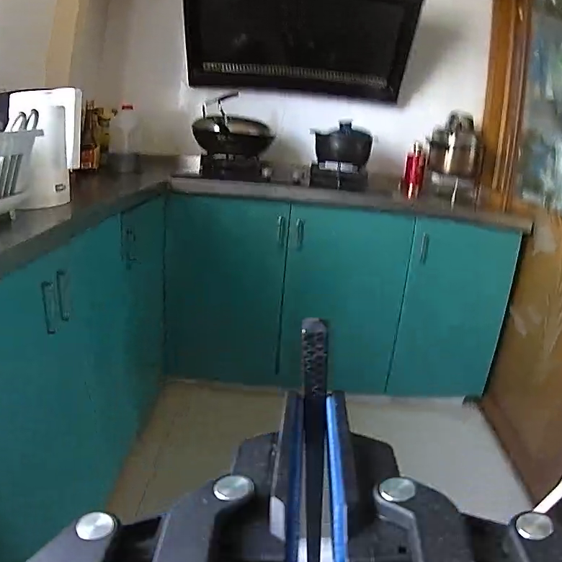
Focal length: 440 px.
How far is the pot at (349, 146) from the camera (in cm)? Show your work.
Actual size ≈ 21.0 cm
Edges: (316, 138), (371, 147)
Apparent size = √((371 − 316)² + (147 − 138)²) = 56 px
Depth = focal length × actual size / apparent size = 440 × 21.0 / 56 = 165.0 cm
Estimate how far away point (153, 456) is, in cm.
125.6
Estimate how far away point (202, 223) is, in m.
1.452
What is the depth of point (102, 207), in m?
0.920
